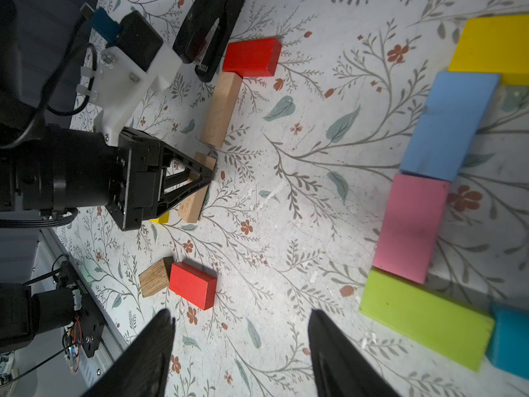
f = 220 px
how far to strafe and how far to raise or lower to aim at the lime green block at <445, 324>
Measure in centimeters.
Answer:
right: 11.8, down: 3.3
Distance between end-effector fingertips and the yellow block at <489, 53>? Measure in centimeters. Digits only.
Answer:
19.4
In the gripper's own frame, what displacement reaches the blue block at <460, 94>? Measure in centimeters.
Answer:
right: 13.1, up: 7.8, forward: 8.3
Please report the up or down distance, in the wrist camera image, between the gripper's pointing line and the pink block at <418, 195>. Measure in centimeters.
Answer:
up: 2.5
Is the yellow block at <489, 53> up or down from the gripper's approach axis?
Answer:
up
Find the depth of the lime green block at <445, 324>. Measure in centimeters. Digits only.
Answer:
13.0
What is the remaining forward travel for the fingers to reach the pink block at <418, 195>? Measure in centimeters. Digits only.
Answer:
6.4
